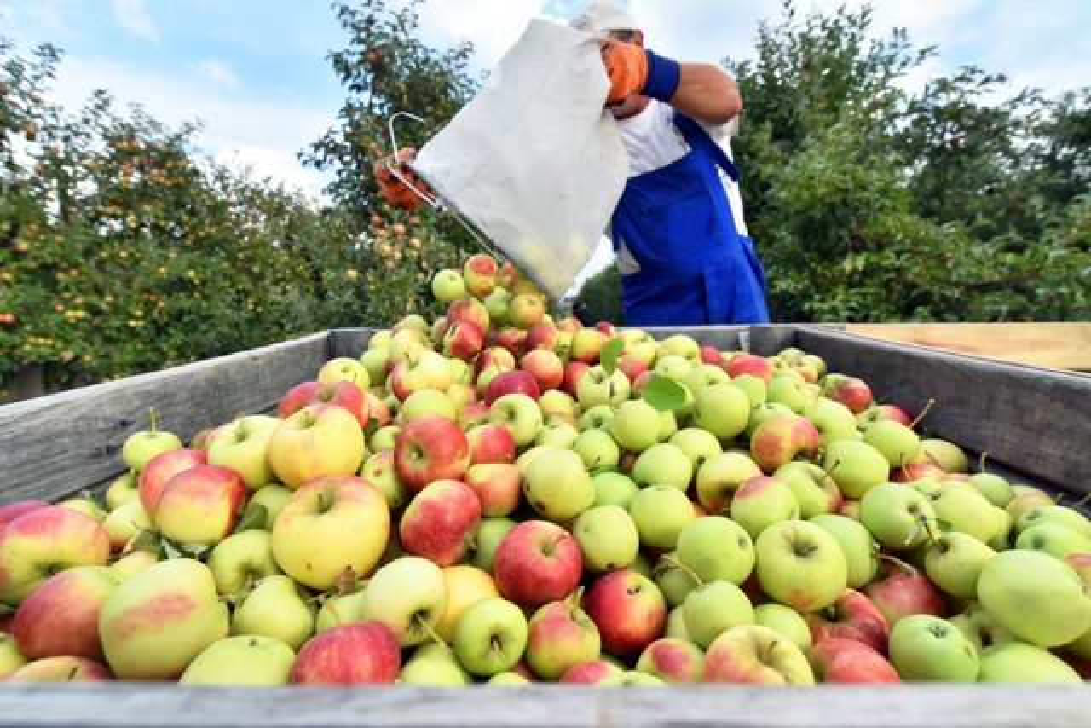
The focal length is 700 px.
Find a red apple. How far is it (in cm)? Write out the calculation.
Pixel: (348, 657)
Edges: (292, 667), (399, 648)
Apparent size = √((399 - 292)² + (667 - 648)²) = 109 px
Actual size ≈ 7.2 cm
Distance = focal length × actual size / apparent size = 700 × 7.2 / 109 = 46.2 cm
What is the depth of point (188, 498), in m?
0.573
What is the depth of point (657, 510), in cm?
60.5
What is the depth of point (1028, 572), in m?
0.496
